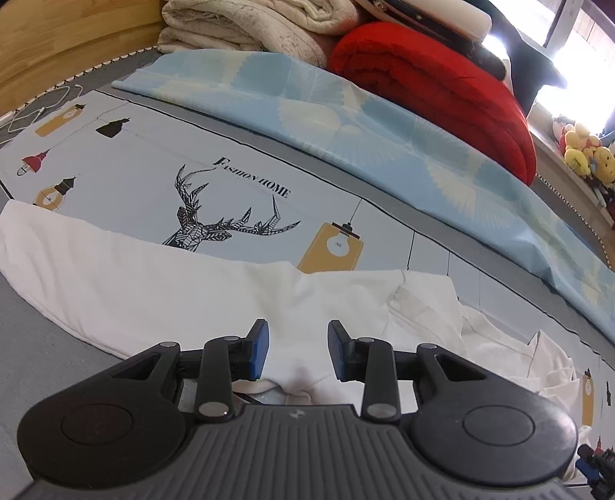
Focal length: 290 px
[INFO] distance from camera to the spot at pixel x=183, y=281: 28.0cm.
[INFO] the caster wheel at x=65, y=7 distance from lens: Not in this picture.
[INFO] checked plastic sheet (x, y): Not in the image.
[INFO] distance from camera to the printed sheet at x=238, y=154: 42.6cm.
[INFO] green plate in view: Nope.
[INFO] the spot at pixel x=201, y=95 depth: 49.4cm.
